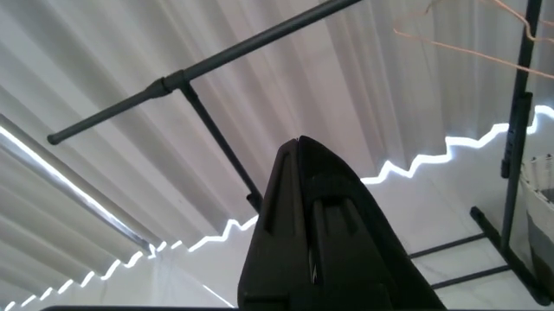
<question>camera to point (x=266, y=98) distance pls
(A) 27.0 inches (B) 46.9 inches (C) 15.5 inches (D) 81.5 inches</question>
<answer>B</answer>
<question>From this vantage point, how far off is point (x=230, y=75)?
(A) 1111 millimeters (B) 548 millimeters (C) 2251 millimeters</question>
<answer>A</answer>
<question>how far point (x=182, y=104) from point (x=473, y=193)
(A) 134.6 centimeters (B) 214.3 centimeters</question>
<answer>A</answer>
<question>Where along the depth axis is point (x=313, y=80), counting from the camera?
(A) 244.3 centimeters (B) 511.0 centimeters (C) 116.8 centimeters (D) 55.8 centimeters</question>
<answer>C</answer>
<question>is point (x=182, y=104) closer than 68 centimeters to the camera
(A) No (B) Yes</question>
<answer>A</answer>
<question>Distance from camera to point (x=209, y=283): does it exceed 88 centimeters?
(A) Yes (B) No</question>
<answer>A</answer>
